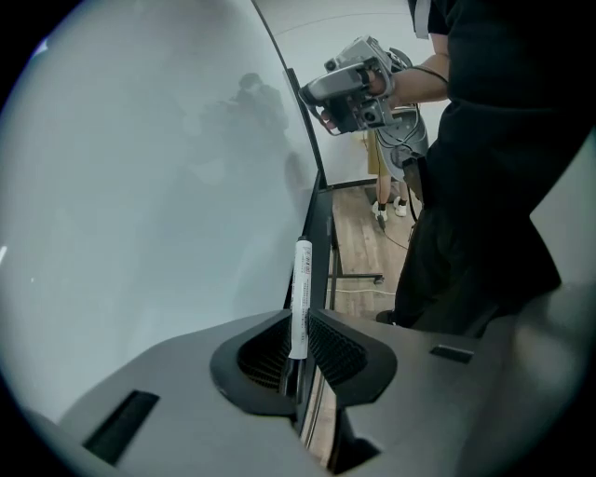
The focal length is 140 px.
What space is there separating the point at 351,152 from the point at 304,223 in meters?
1.76

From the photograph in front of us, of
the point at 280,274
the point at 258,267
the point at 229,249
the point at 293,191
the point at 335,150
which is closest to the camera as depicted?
the point at 229,249

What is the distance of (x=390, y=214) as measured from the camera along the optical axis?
123.3cm

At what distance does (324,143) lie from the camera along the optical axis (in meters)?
1.50

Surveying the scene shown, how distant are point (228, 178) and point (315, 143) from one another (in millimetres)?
403

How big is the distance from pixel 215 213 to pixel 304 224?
7.69 inches

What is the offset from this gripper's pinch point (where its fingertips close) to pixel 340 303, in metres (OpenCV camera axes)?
(0.270, 0.363, 0.755)

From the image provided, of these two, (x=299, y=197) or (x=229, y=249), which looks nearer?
(x=229, y=249)

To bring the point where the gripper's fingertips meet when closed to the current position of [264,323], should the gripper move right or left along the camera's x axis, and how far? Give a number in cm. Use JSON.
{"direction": "left", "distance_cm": 3.1}

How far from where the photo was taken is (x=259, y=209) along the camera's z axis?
0.13 metres

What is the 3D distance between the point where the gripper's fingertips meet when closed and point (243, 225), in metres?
0.08

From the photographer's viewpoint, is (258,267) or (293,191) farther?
(293,191)

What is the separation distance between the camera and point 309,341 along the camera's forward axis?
0.10 meters

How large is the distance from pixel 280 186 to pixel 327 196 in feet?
0.58

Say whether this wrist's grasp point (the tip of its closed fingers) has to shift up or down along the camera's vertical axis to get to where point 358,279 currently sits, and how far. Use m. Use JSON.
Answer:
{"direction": "down", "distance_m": 0.223}

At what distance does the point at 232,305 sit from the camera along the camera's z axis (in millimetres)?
91

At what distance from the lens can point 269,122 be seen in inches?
6.08

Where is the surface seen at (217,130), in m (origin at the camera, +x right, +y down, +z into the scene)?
(-0.060, -0.082, 0.081)

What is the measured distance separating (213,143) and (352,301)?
0.99 m

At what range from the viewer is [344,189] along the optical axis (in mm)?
1852

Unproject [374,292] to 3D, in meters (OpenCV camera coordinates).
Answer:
(0.507, 0.343, 0.837)

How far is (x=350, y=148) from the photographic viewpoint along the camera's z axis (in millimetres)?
1484

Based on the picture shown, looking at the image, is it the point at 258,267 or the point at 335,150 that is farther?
the point at 335,150

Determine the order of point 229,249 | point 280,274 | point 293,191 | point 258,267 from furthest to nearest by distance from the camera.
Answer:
point 293,191 > point 280,274 > point 258,267 > point 229,249

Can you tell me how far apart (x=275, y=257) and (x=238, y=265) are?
0.185 feet

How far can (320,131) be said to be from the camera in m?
1.41

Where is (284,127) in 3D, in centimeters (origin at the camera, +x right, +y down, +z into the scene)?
(-2.3, -19.3, 20.1)
